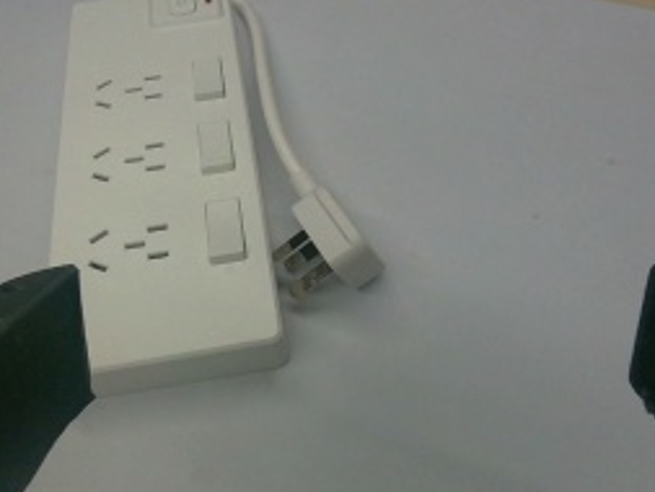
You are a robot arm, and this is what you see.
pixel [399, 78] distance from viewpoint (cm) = 29.6
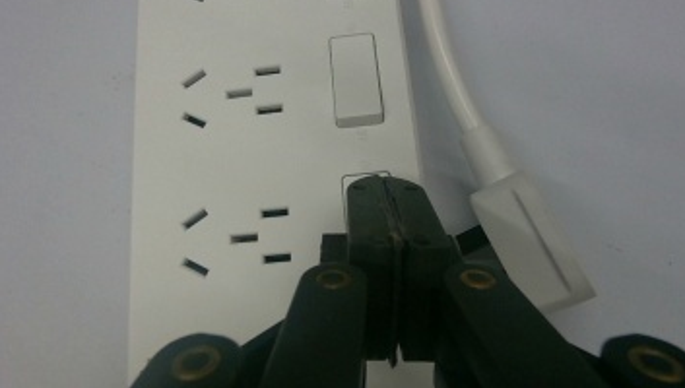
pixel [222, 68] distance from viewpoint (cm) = 13.0
